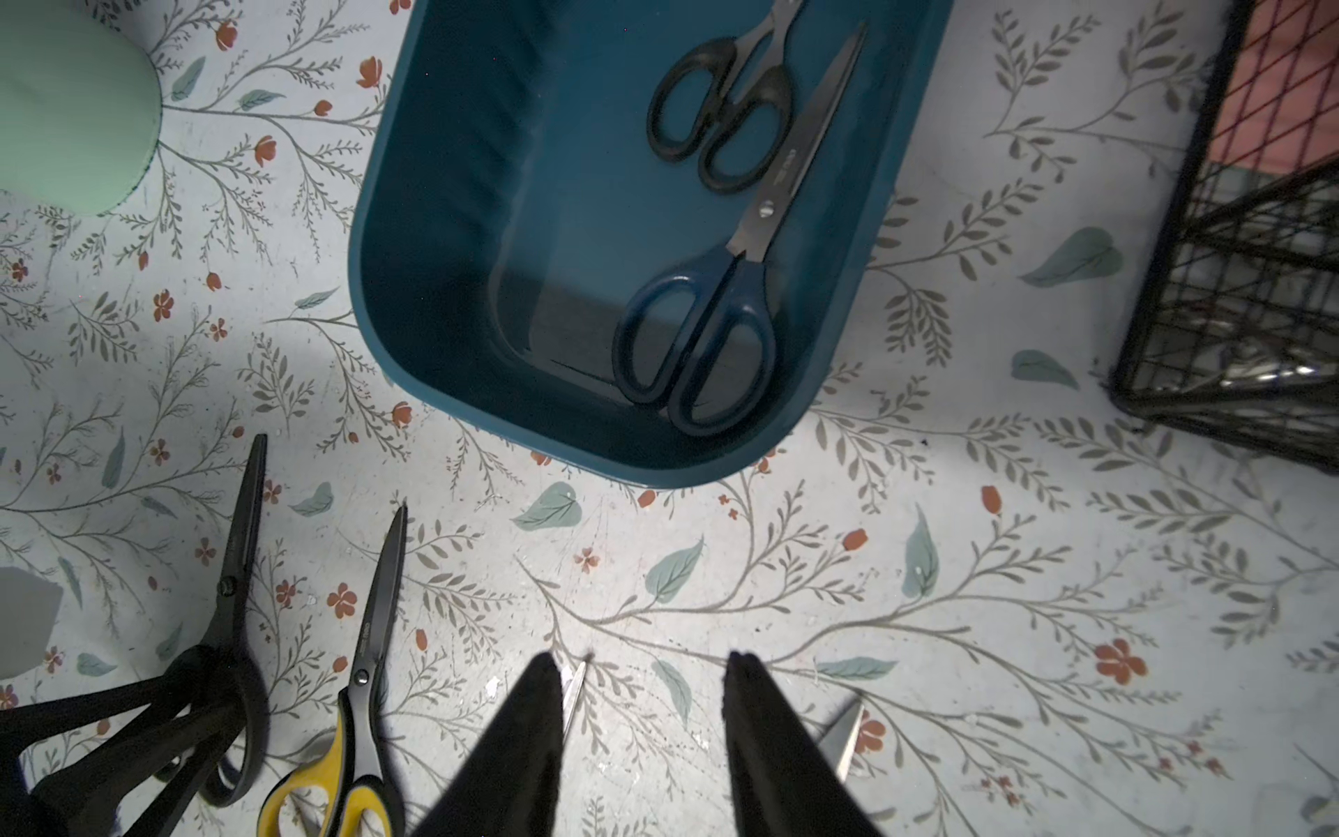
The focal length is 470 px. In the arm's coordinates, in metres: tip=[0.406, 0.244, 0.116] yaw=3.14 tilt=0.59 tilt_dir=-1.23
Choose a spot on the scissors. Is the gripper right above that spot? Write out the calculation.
Scissors: at (722, 56)
Going straight down, the gripper lands at: (709, 563)
Offset right in the picture ≈ 0.009 m
Offset up in the picture ≈ 0.197 m
Picture right, in the arm's axes = (cos(yaw), sin(yaw)) = (cos(3.14), sin(3.14)) = (-1.000, 0.002)
Picture up, in the arm's axes = (-sin(yaw), cos(yaw)) = (-0.002, -1.000)
Move = offset right · picture right + offset up · picture up = 0.009 · (-1.000, 0.002) + 0.197 · (-0.002, -1.000) = (-0.009, -0.197) m
New position = tip + move = (0.406, 0.244) + (-0.009, -0.197) = (0.397, 0.047) m
Distance to move = √((-0.009)² + (-0.197)²) = 0.197 m
Lined up (within 0.02 m)? 0.197 ≥ 0.02, so no
